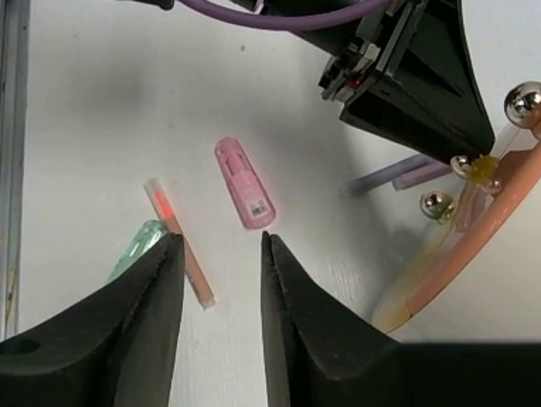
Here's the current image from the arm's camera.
Which half of the photo could you skip when looking for the thin orange pen at pixel (164, 212), right or left?
=> right
If this photo were printed on thin paper and held up to a light, would the pink marker at pixel (255, 209) look to the right or left of the thin orange pen at pixel (164, 212) when seen from the back?
=> left
